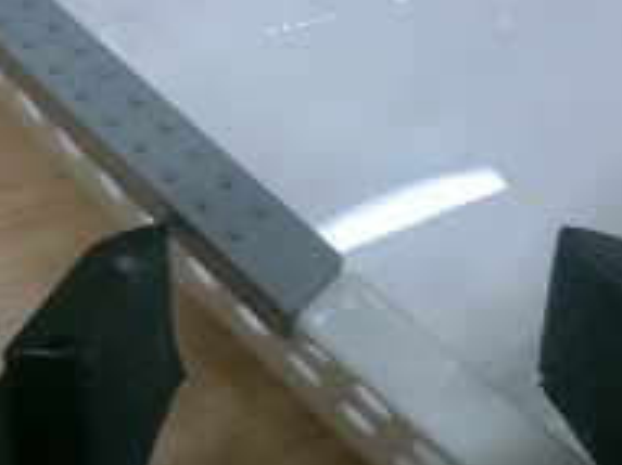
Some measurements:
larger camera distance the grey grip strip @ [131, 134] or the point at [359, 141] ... the point at [359, 141]
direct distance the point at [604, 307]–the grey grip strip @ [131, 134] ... 7.3 centimeters
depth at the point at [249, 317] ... 13.3 centimeters
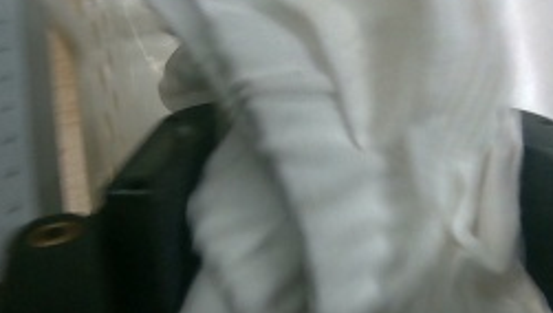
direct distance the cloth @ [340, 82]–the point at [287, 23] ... 1.7 centimeters
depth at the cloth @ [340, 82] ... 9.2 centimeters
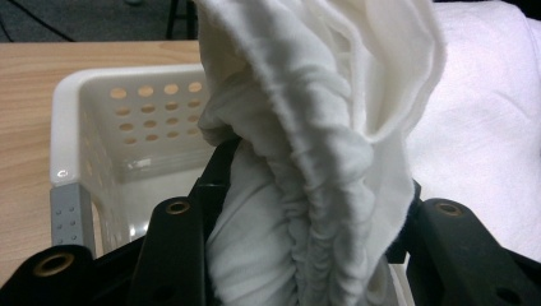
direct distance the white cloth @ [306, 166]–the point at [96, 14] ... 140.2 centimeters
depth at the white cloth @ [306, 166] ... 6.6 centimeters
